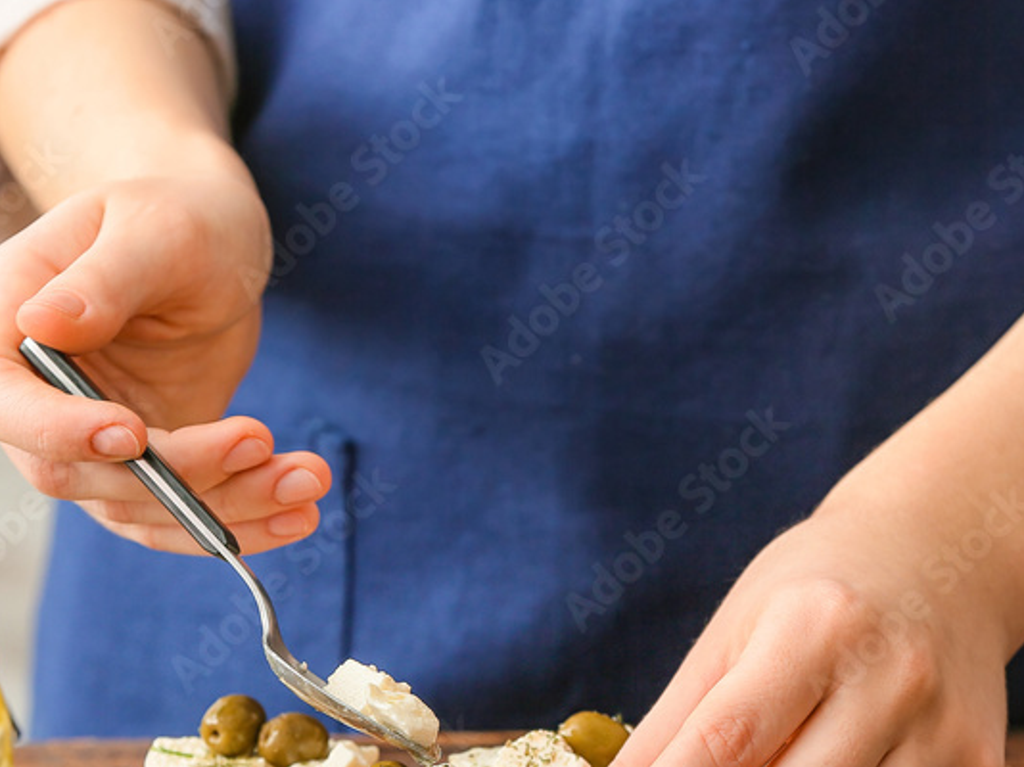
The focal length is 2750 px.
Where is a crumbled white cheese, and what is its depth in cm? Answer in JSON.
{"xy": [384, 700], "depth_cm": 87.2}
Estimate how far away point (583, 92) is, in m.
1.054
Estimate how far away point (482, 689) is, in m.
1.082
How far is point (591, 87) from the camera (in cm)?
105.3
